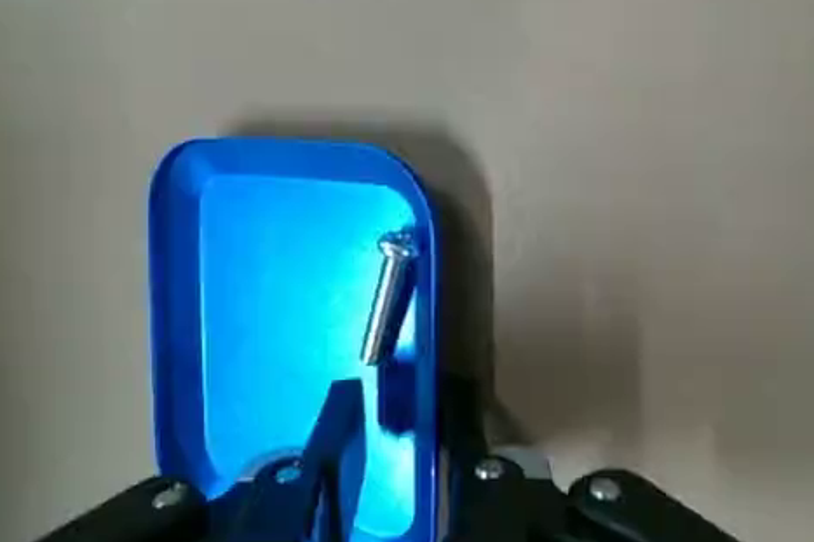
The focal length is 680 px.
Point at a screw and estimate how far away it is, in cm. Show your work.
Position in the image: (398, 244)
Edges: (379, 361), (401, 231)
Size in pixels = √((401 - 379)² + (361 - 231)²) = 132 px
Physical size ≈ 3.1 cm
Distance = focal length · physical size / size in pixels = 680 · 3.1 / 132 = 16.0 cm
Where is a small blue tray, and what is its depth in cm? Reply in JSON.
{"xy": [265, 227], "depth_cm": 17.6}
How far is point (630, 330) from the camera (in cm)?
14.0
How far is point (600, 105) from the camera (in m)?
0.140
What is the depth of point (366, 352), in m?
0.156
